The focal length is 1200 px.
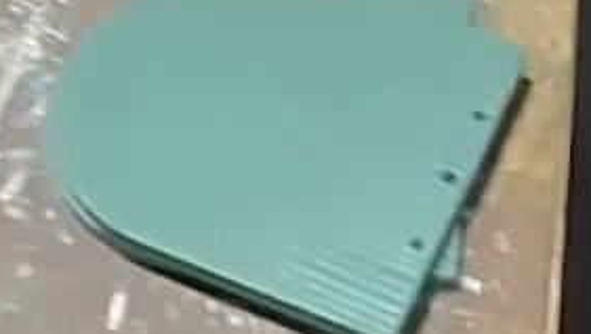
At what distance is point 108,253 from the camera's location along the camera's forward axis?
19.05 inches

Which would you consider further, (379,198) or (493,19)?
(493,19)

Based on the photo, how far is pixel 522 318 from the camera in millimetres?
458

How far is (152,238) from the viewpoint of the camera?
0.485 metres

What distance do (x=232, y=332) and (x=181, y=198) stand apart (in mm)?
62

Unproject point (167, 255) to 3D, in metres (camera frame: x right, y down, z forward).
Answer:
(-0.051, 0.035, 0.481)

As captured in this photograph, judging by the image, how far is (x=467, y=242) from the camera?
47.7 cm

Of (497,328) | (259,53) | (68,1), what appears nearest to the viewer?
(497,328)

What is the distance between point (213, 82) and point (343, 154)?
2.59 inches

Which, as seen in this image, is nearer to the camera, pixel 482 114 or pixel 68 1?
pixel 482 114

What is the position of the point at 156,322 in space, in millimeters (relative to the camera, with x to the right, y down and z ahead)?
(-53, 60, 468)

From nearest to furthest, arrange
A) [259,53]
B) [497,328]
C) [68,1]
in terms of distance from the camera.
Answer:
[497,328] → [259,53] → [68,1]

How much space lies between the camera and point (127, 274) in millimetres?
479

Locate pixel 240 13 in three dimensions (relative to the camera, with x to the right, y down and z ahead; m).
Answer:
(-0.024, -0.067, 0.521)

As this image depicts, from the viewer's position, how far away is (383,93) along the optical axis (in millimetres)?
495

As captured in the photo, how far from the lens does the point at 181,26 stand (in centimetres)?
51.9

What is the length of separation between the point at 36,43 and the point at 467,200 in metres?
0.211

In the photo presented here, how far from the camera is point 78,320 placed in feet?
1.540

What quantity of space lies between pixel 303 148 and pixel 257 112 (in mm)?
26

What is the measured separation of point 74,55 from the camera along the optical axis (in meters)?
0.526

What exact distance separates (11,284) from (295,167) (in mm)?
120

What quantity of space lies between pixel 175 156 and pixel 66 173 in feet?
0.149

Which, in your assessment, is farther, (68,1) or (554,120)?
(68,1)
